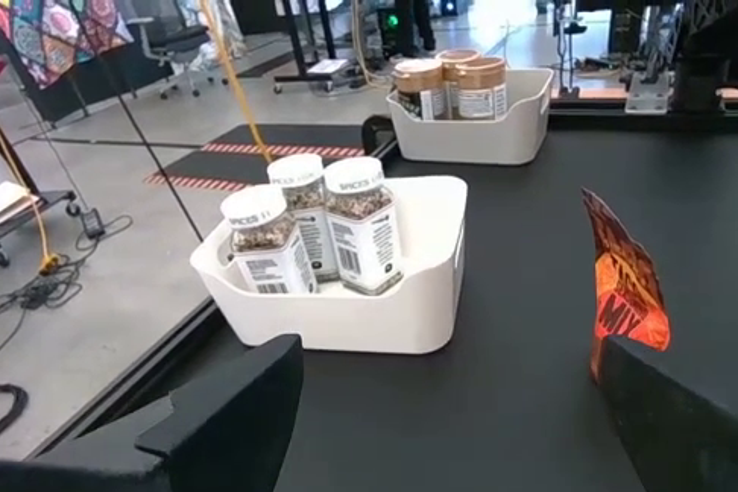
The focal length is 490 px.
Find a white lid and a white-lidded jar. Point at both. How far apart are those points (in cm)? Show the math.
White lid: at (356, 175), depth ≈ 37.0 cm
White-lidded jar: at (271, 257), depth ≈ 36.2 cm
Gap across the image ≈ 8.7 cm
Depth gap = 37.0 - 36.2 = 0.8 cm
Distance = sqrt(gap across the image^2 + depth gap^2) = sqrt(8.7^2 + 0.8^2) = 8.7 cm
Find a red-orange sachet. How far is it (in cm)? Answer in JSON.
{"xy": [632, 316], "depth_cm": 28.3}
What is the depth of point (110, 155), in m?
3.602
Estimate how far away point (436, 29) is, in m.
4.866
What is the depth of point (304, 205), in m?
0.396
